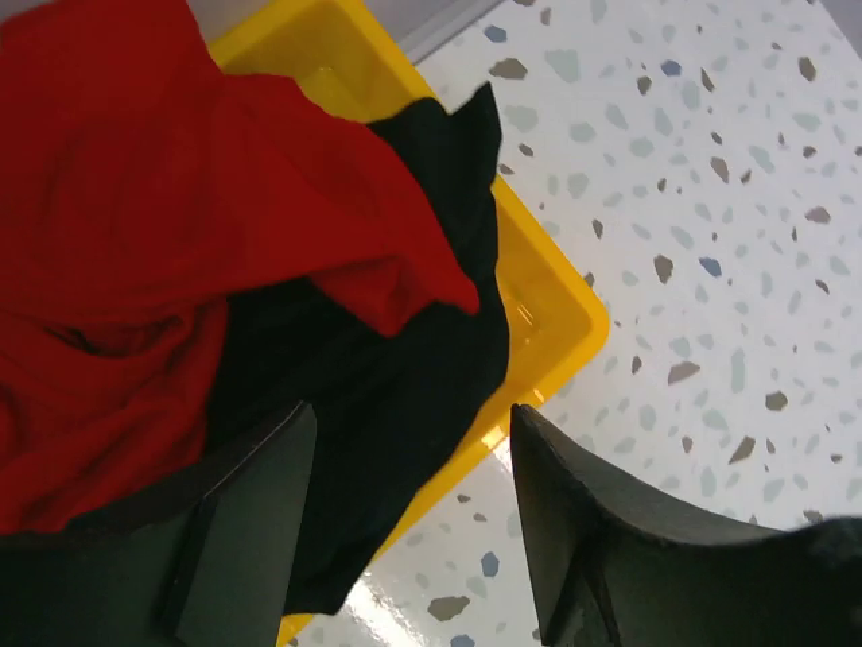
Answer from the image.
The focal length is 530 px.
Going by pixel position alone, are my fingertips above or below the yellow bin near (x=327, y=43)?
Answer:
In the photo, the fingertips are below the yellow bin near (x=327, y=43).
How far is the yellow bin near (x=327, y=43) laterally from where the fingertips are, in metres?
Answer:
Around 0.053 m to the left.
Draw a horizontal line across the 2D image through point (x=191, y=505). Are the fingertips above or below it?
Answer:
In the 2D image, the fingertips are above point (x=191, y=505).
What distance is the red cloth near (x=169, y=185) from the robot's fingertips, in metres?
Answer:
Something like 0.102 m.
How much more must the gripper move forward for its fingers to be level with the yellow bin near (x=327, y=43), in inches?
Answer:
9.1 in in the pointing direction.
